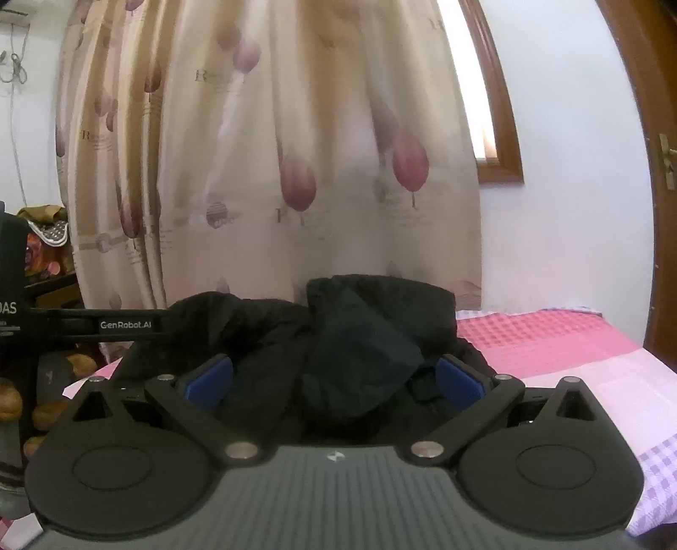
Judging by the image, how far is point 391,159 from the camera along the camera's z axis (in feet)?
2.154

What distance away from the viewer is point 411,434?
0.324 meters

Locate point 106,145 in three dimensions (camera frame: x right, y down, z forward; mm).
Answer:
(-877, -541, 871)

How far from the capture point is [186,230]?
83.7 cm

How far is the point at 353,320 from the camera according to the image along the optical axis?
373 mm

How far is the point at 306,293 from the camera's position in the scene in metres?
0.818

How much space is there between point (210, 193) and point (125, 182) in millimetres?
310

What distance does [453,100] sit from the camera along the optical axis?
0.633 m

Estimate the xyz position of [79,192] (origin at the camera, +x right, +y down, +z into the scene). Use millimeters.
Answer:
(-966, -361, 849)

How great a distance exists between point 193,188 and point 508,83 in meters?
0.904

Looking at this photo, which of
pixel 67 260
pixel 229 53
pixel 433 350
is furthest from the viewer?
pixel 67 260

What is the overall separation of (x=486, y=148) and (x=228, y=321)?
0.706 m

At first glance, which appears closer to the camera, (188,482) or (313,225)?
(188,482)

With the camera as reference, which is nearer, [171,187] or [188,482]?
[188,482]

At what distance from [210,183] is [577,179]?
1.002 m

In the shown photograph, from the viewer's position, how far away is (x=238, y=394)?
1.436 feet

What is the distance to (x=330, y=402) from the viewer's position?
34.0 cm

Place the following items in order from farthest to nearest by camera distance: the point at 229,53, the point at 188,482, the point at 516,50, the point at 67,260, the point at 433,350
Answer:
the point at 67,260 → the point at 229,53 → the point at 516,50 → the point at 433,350 → the point at 188,482

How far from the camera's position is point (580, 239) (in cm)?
65.5

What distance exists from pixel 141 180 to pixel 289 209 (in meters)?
0.520

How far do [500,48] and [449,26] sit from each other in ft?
0.487

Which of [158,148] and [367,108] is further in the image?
[158,148]

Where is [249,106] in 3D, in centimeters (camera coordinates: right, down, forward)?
(-25.0, -50.6, 75.5)
